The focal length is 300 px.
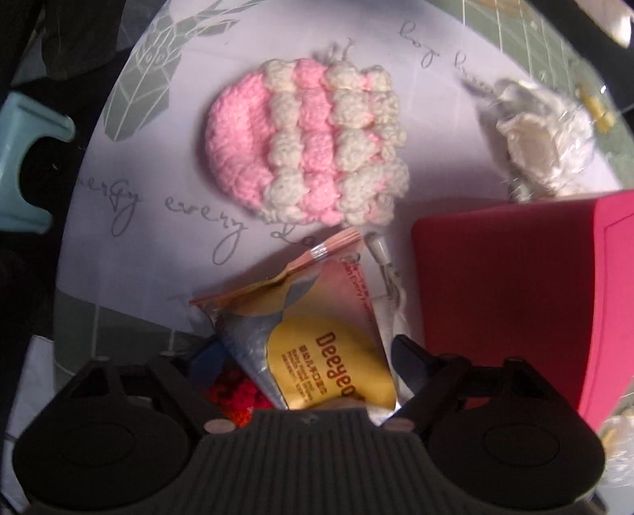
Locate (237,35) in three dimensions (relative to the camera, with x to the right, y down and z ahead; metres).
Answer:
(-0.047, -0.136, 0.145)

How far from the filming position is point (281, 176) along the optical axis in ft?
0.41

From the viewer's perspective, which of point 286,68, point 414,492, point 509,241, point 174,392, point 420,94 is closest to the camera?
point 414,492

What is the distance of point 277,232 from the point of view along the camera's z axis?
6.23 inches

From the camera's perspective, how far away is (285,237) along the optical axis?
0.16m

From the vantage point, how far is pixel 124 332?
13.9 cm

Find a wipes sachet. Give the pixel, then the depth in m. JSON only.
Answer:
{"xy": [315, 338], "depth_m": 0.127}

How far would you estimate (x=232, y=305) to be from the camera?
0.444 feet

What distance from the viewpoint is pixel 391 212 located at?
0.508 feet

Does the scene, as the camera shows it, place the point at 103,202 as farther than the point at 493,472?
Yes

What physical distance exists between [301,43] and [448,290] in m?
0.17

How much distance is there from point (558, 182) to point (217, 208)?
234mm

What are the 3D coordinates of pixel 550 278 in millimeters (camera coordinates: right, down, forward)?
(84, 7, 86)

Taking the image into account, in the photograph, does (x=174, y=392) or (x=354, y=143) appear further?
(x=354, y=143)

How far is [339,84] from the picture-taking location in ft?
0.42

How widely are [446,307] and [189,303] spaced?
0.447 feet

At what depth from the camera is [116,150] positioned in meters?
0.13

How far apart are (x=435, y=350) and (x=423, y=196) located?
0.310ft
